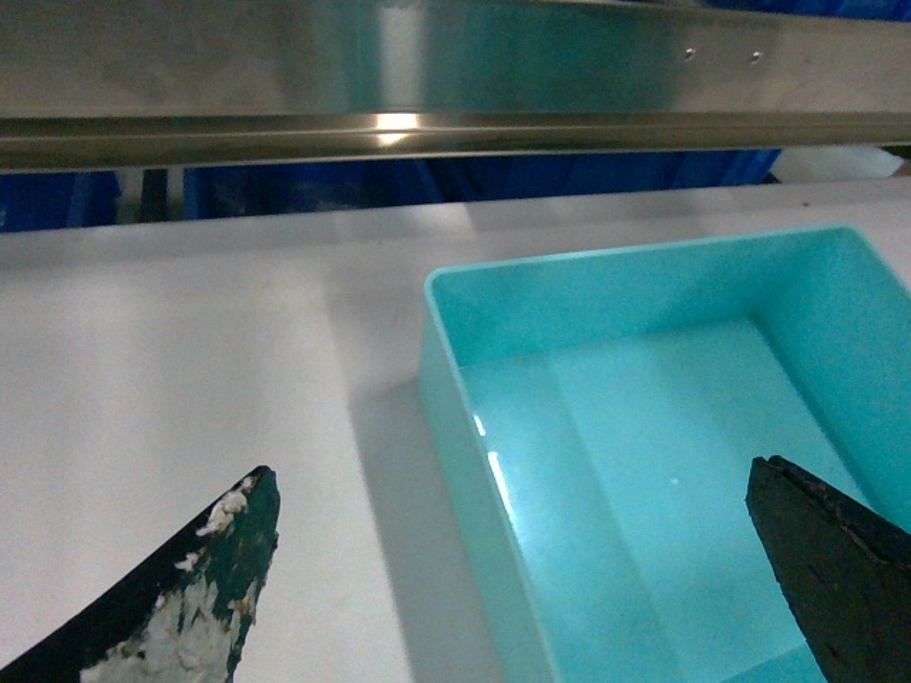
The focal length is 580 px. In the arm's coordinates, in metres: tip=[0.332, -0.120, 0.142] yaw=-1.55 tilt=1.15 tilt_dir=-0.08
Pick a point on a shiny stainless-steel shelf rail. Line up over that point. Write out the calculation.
Shiny stainless-steel shelf rail: pixel (111, 84)
Where the gripper would land: (394, 656)
Gap right in the image ≈ -0.161 m
Gap up in the image ≈ 0.230 m
Image right, in the arm's axes = (cos(yaw), sin(yaw)) = (cos(-1.55), sin(-1.55)) = (0.021, -1.000)
Image up, in the arm's axes = (-sin(yaw), cos(yaw)) = (1.000, 0.021)
Move = gap right × image right + gap up × image up = -0.161 × (0.021, -1.000) + 0.230 × (1.000, 0.021) = (0.227, 0.166) m
Target = tip + move = (0.332, -0.120) + (0.227, 0.166) = (0.559, 0.046) m
Distance to move = √(0.227² + 0.166²) = 0.281 m
Already lined up (within 0.02 m)? 0.281 ≥ 0.02, so no
